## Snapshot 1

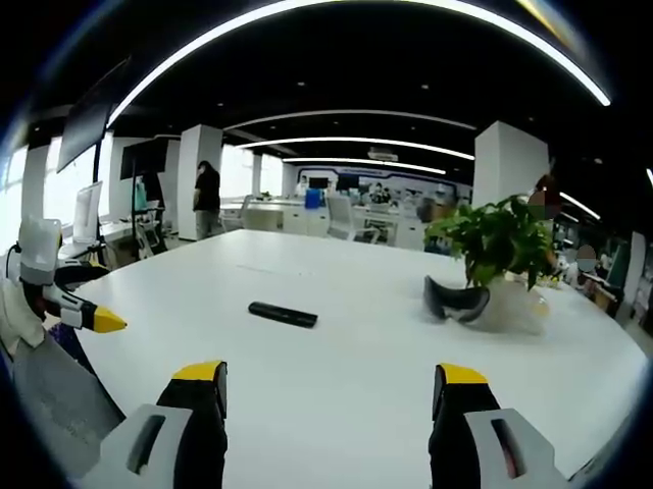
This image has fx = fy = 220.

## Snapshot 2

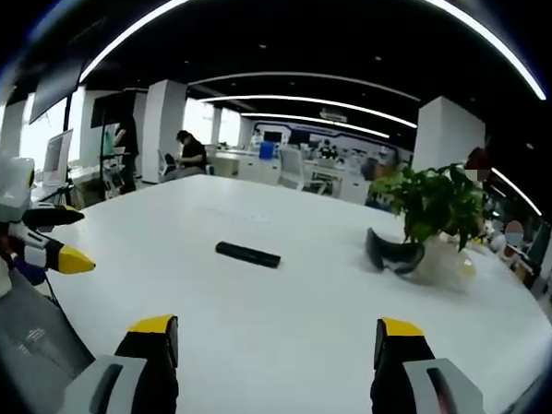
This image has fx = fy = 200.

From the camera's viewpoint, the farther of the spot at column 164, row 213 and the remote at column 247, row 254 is the spot at column 164, row 213.
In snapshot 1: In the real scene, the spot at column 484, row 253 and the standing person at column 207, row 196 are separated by 3.20 m, point to point.
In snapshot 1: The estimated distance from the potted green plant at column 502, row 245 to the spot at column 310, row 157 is 5.28 m.
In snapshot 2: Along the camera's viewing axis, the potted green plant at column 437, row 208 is 0.35 m out.
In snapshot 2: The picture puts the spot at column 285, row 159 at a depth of 2.25 m.
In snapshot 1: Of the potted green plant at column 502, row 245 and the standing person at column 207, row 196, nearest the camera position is the potted green plant.
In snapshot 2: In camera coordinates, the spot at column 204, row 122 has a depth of 4.62 m.
